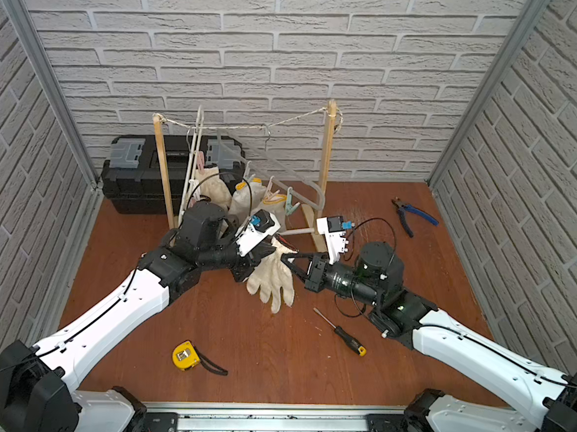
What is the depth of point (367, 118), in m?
1.086
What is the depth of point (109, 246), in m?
1.053
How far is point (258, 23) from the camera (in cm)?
87.2
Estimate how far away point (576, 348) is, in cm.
72.6
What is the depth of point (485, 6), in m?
0.837
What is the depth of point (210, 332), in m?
0.897
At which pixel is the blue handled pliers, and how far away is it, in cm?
(402, 208), 114.7 cm
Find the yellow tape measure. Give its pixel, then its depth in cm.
(185, 355), 83.2 cm
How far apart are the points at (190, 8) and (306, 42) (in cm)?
29.7
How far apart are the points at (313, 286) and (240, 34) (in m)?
0.644
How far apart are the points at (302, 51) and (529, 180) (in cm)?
63.4
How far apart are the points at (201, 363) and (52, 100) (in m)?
0.815
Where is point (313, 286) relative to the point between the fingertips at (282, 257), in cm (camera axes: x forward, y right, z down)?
-8.3, 4.9, 4.3
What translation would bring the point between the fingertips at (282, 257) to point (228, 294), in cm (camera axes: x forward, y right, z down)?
22.3, -12.2, 12.5
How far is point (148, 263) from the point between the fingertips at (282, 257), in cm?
29.2
